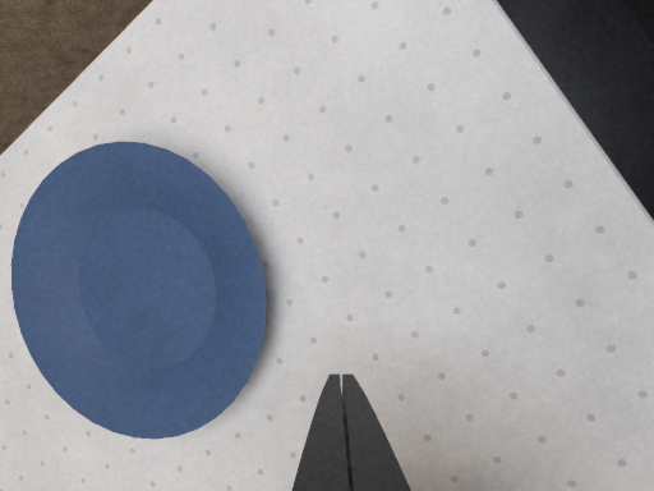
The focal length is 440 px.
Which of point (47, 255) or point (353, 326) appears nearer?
point (353, 326)

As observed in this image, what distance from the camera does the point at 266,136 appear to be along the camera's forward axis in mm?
240

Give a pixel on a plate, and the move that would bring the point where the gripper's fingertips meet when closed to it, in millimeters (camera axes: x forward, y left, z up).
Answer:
(138,289), offset (112, 118, 23)

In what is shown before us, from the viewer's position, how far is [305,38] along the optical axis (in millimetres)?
229

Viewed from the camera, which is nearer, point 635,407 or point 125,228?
point 635,407

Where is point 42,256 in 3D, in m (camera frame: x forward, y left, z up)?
(0.273, 0.175, -0.007)

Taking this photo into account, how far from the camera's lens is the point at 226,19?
23.9 cm

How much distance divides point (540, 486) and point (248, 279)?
0.179 meters

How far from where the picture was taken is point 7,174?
291 mm

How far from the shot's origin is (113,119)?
0.869 ft

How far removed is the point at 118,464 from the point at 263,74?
0.856 ft

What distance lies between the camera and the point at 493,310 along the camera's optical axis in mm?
217

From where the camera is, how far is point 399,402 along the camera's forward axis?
234mm

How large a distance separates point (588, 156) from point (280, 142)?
14.8 cm

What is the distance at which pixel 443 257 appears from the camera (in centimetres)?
22.1

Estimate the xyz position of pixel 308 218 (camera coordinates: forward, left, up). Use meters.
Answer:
(0.238, 0.010, 0.015)

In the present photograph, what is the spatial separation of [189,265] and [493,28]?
0.198 m
